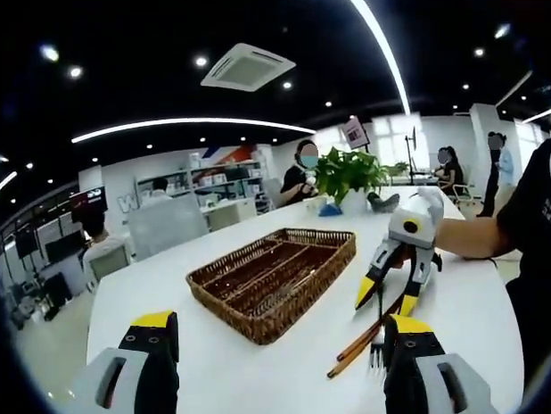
Depth of the surface at (362, 223) from the viewer in centimeters? Round it. Digits only.

66

Judge whether the surface at (190, 205) lies more than 200 centimetres away from the camera. Reply YES or NO.

NO.

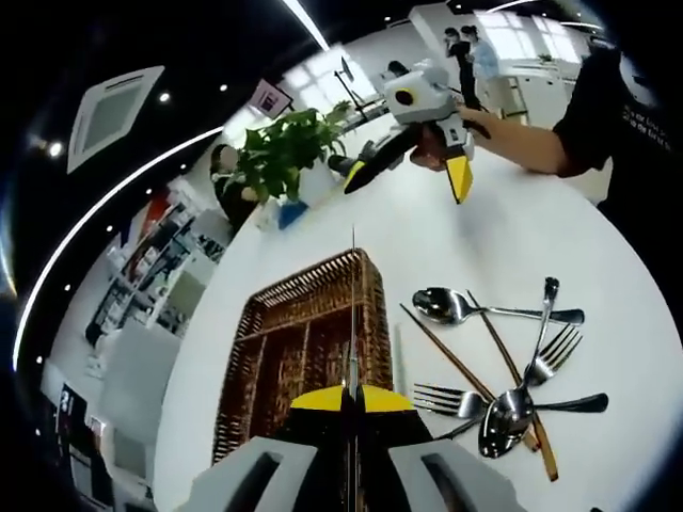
Depth of the surface at (201, 292) from the viewer in centimeters? Round it. Digits only.

230

Judge whether the surface at (237, 140) lies more than 200 centimetres away from the camera. Reply YES or NO.

YES.

